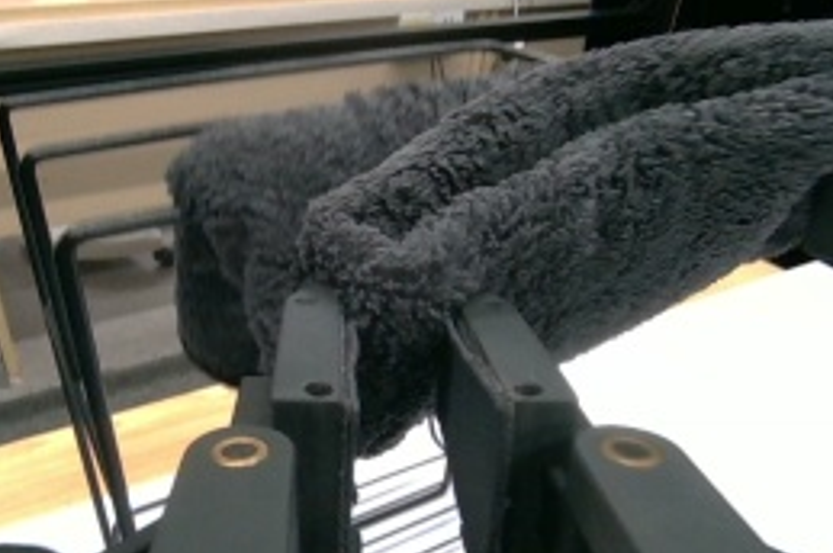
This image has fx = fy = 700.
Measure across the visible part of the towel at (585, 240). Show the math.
Physical span: about 5.3 cm
Edge pixels: (550, 66), (606, 340)
Apparent span = sqrt((606 - 550)^2 + (340 - 66)^2) = 280 px
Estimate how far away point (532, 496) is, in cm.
7.5
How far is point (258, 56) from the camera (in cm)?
107.1
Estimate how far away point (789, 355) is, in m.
0.557
